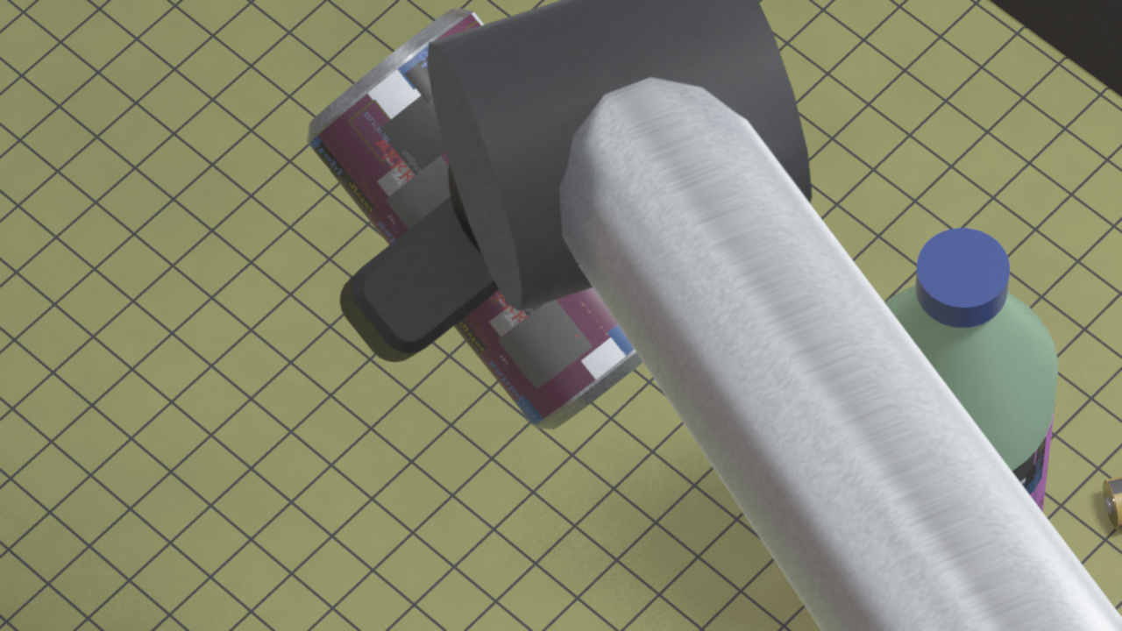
In the real scene, pixel column 1036, row 186 and pixel column 639, row 95 are separated by 0.67 meters, point to point.
The image puts pixel column 1020, row 451 at a depth of 1.67 meters.
The real-world distance between pixel column 1035, row 407 and pixel column 1055, row 521 is approximately 0.16 meters.
Pixel column 1036, row 186 has a depth from the camera of 1.88 meters.
The camera sees pixel column 308, row 535 at a depth of 1.81 meters.
In this image, the depth of pixel column 1055, row 521 is roughly 1.81 meters.
Between pixel column 1035, row 407 and pixel column 639, row 95, the lens is nearest to pixel column 639, row 95.
